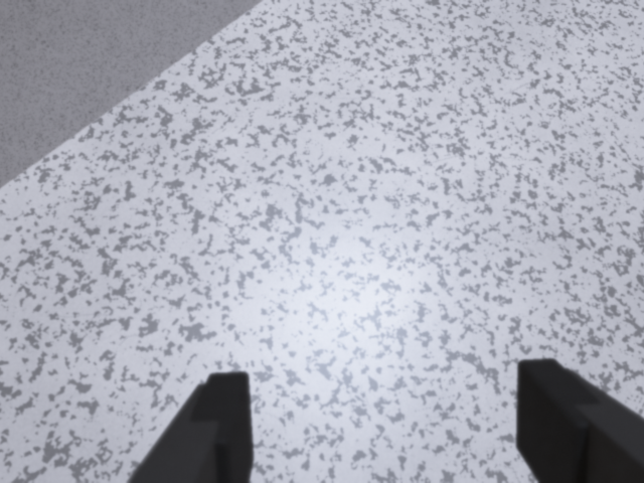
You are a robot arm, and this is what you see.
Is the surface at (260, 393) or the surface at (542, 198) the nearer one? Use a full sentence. Between the surface at (260, 393) and the surface at (542, 198), the one closer to the camera is the surface at (260, 393).
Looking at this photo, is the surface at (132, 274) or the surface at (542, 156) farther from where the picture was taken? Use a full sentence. Looking at the surface at (132, 274) and the surface at (542, 156), the one further back is the surface at (542, 156).
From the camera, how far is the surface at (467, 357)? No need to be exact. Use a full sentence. Measured from the camera, the surface at (467, 357) is 17 centimetres away.
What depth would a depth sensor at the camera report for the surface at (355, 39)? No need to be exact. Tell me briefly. The depth of the surface at (355, 39) is 23 centimetres.
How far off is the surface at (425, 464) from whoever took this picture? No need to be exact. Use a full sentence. Seen from the camera, the surface at (425, 464) lies at a depth of 16 centimetres.
